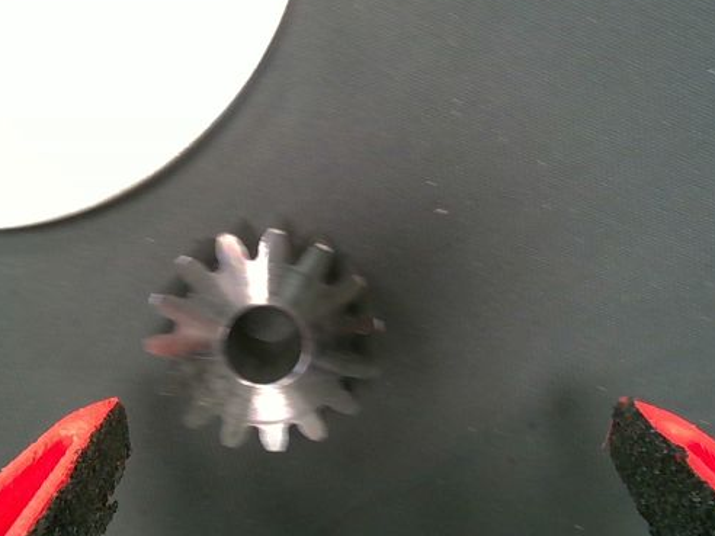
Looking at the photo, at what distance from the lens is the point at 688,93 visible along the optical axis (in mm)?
125

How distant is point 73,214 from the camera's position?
11.4 cm

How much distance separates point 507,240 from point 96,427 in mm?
90

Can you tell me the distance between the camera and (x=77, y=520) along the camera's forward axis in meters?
0.075

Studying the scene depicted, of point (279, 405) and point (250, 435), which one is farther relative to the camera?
point (250, 435)

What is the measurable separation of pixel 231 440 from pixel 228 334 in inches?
0.77

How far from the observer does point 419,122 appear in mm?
120

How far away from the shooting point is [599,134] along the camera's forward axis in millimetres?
124

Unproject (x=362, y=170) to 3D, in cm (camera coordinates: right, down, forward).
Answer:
(0.1, -2.0, 12.0)

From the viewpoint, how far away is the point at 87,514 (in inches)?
3.10

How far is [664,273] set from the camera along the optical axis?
132 mm

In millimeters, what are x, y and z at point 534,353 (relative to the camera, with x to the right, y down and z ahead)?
(41, 20, 131)

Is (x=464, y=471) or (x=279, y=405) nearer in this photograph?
(x=279, y=405)

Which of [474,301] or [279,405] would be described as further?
[474,301]

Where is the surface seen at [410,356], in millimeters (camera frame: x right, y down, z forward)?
(12, 20, 128)

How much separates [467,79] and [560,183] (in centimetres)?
3.0

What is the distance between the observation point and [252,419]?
3.96 inches

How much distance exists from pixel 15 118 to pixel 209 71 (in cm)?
3.9

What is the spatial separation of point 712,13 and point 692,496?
0.322 feet

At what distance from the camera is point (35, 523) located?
65 millimetres
